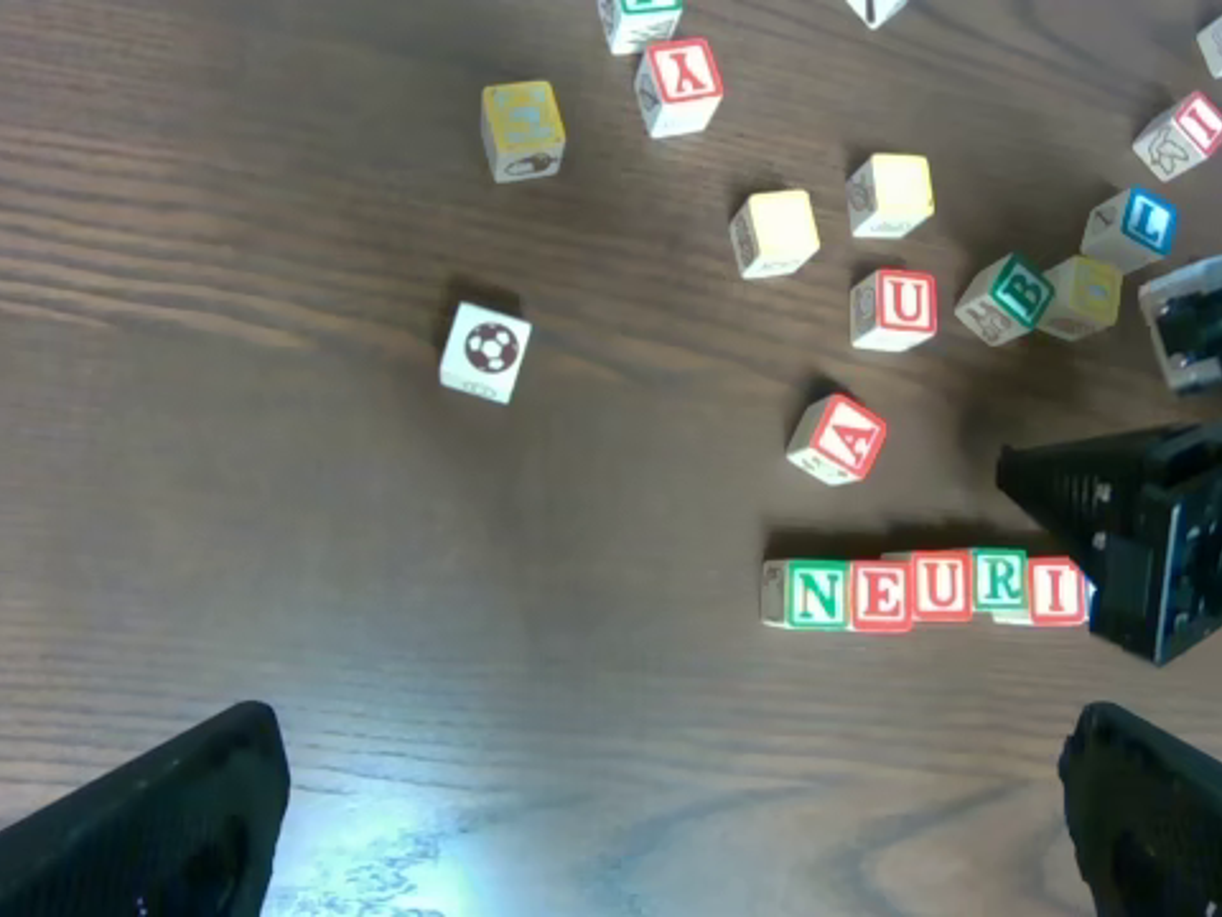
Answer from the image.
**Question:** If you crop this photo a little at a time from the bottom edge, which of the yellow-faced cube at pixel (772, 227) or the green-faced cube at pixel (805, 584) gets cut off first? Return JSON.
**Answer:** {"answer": "the green-faced cube"}

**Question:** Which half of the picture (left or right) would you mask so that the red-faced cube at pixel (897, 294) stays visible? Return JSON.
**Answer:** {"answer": "left"}

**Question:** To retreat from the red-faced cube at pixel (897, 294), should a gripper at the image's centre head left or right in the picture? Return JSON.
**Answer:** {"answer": "left"}

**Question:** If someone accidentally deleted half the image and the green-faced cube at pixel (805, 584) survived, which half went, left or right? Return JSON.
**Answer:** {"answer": "left"}

